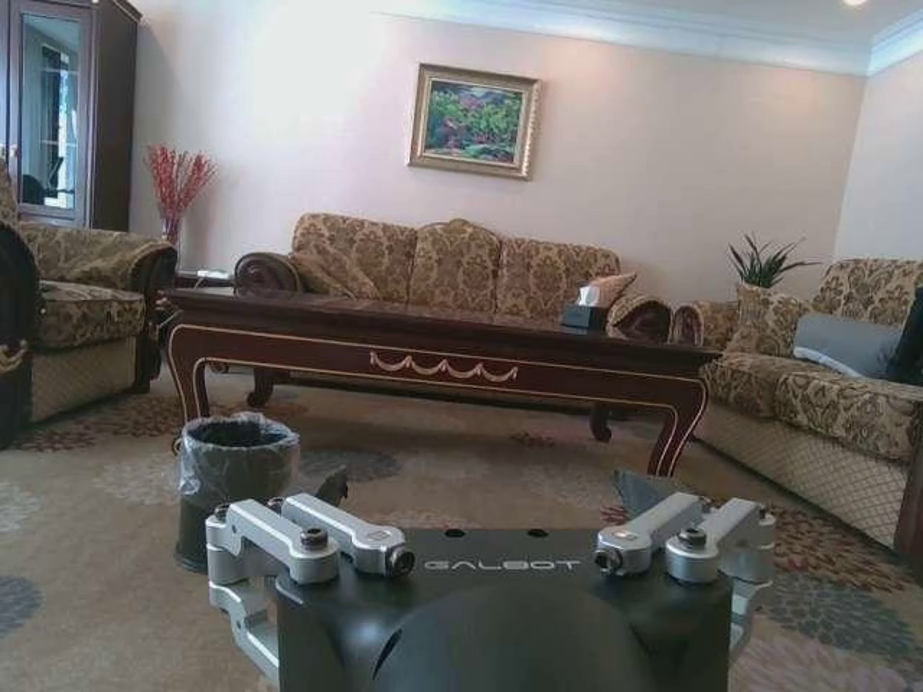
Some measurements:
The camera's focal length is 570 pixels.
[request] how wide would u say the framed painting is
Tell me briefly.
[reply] Roughly 78cm.
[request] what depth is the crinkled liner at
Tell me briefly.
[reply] Approximately 108cm.
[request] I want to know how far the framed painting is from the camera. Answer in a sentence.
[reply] It's 365cm away.
